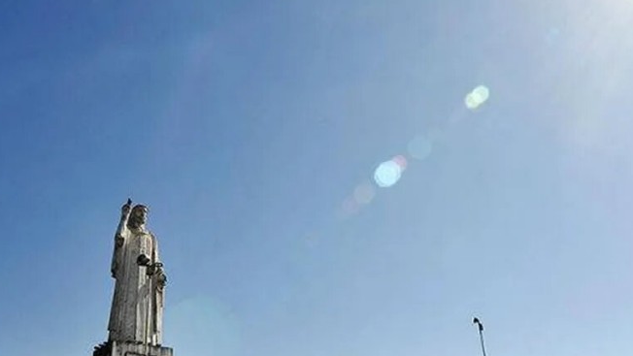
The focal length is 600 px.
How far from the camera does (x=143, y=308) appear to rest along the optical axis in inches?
1442

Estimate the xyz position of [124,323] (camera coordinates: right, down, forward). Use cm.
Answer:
(-1122, 862, 3568)

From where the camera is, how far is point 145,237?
130 feet

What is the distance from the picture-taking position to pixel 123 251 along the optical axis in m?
38.3

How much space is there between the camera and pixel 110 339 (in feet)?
116

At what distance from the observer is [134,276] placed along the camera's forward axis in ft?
123

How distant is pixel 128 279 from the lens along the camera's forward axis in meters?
37.5

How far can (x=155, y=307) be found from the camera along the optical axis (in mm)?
37083

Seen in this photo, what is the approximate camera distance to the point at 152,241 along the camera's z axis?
40.0m

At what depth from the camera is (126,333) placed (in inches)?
1391
